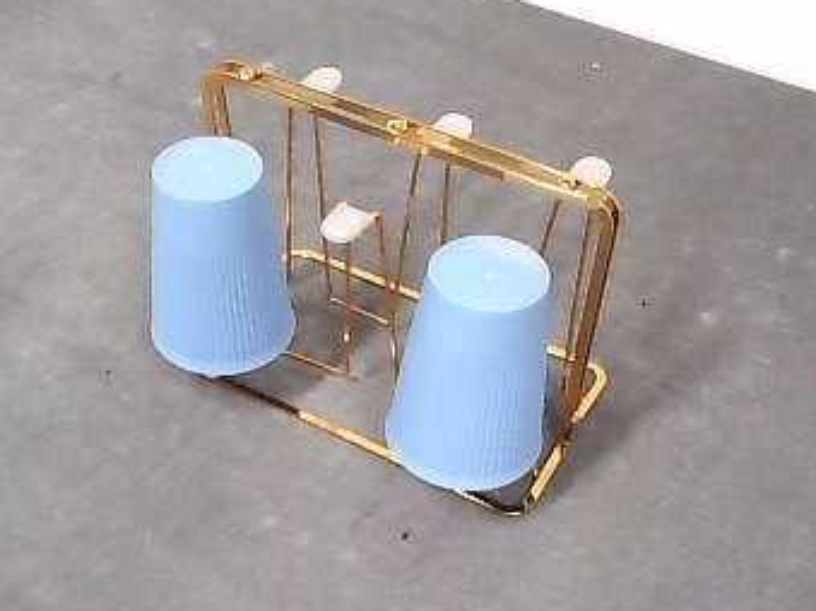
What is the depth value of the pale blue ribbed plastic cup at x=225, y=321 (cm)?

55.8 centimetres.

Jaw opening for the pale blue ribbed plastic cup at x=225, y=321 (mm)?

64 millimetres.

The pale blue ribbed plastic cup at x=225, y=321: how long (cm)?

12.1 centimetres.

